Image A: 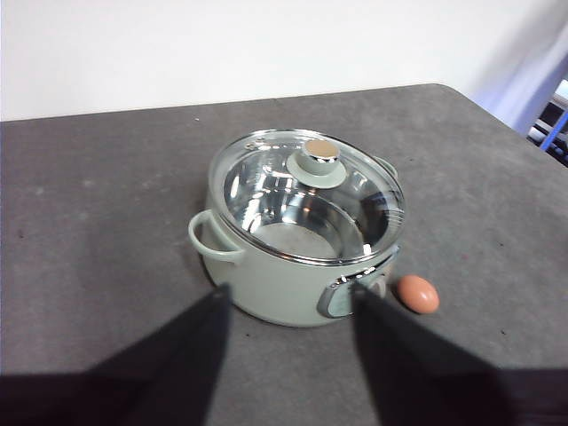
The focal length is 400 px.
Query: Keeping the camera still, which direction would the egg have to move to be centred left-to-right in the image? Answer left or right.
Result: left
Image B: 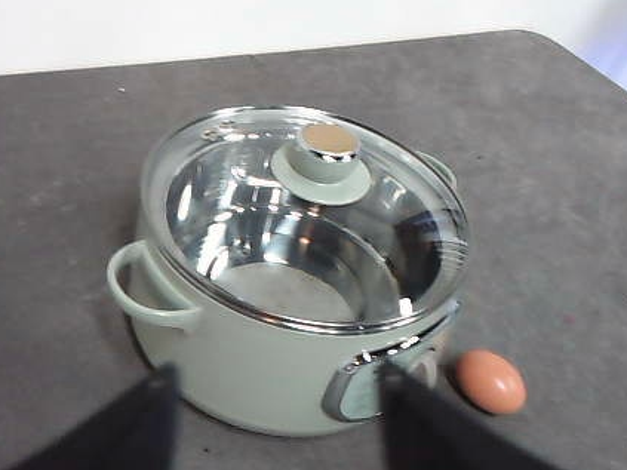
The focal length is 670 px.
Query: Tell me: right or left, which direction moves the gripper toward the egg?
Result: right
